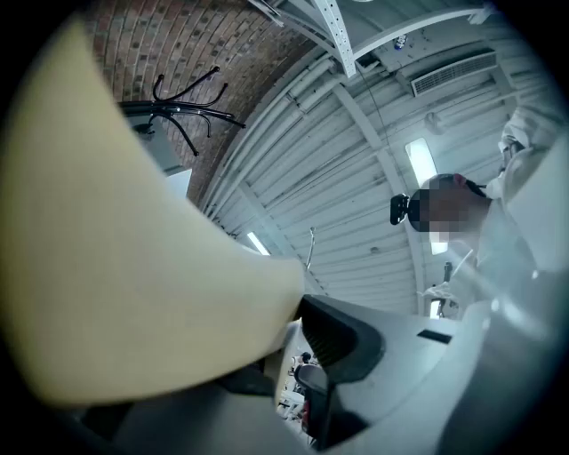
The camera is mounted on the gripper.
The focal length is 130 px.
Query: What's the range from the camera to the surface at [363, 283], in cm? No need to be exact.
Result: Around 226cm
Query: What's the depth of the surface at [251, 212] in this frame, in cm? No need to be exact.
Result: Around 268cm
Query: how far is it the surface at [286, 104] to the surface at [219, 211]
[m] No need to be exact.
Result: Around 2.89m
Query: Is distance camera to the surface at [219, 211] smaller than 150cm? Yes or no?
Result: No
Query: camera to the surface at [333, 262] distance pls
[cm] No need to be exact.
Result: Around 234cm
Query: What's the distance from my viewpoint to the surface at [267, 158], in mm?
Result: Around 1871mm
